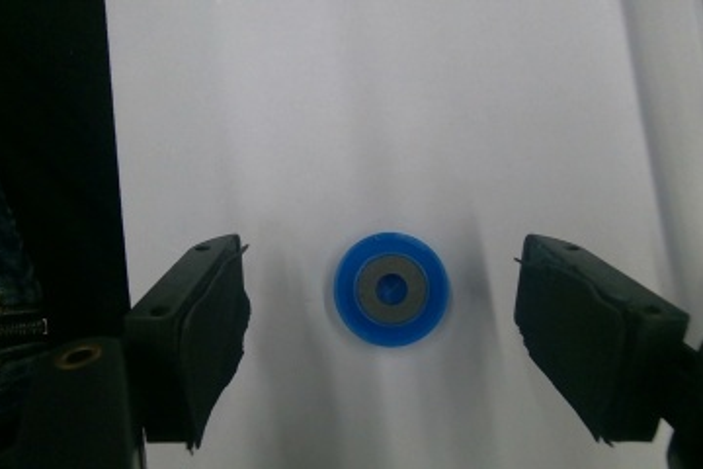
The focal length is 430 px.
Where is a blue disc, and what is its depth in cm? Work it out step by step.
Position in the image: (391, 278)
Opposite edges: (365, 238), (415, 338)
Size in pixels = √((415 − 365)² + (338 − 238)²) = 112 px
True size ≈ 2.9 cm
Distance = focal length × true size ÷ size in pixels = 430 × 2.9 ÷ 112 = 11.1 cm
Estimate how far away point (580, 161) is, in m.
0.117
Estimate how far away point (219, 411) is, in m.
0.117
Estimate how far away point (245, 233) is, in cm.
11.8
